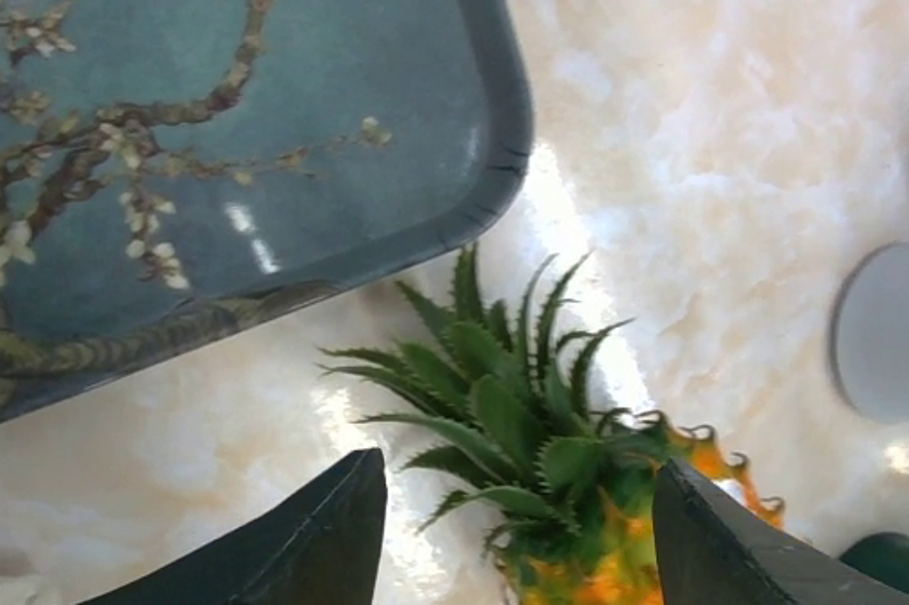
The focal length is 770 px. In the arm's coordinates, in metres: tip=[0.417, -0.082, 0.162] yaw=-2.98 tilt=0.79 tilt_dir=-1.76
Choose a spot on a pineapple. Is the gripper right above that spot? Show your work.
Pineapple: at (547, 486)
Spot straight below the gripper: (408, 397)
Error right in the picture ≈ 0.040 m
Error up in the picture ≈ -0.028 m
Picture right, in the arm's axes = (cos(yaw), sin(yaw)) = (cos(-2.98), sin(-2.98)) = (-0.987, -0.161)
Picture up, in the arm's axes = (-sin(yaw), cos(yaw)) = (0.161, -0.987)
Move = error right × picture right + error up × picture up = 0.040 × (-0.987, -0.161) + (-0.028) × (0.161, -0.987) = (-0.044, 0.021) m
Target = tip + move = (0.417, -0.082) + (-0.044, 0.021) = (0.373, -0.061) m
Distance to move = √((-0.044)² + 0.021²) = 0.049 m
Lined up (within 0.02 m)? 0.049 ≥ 0.02, so no
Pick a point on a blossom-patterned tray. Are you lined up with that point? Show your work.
Blossom-patterned tray: at (102, 164)
Spot straight below the gripper: (408, 397)
Error right in the picture ≈ -0.087 m
Error up in the picture ≈ 0.071 m
Picture right, in the arm's axes = (cos(yaw), sin(yaw)) = (cos(-2.98), sin(-2.98)) = (-0.987, -0.161)
Picture up, in the arm's axes = (-sin(yaw), cos(yaw)) = (0.161, -0.987)
Move = error right × picture right + error up × picture up = -0.087 × (-0.987, -0.161) + 0.071 × (0.161, -0.987) = (0.097, -0.056) m
Target = tip + move = (0.417, -0.082) + (0.097, -0.056) = (0.514, -0.138) m
Distance to move = √(0.097² + (-0.056)²) = 0.112 m
Lined up (within 0.02 m)? 0.112 ≥ 0.02, so no
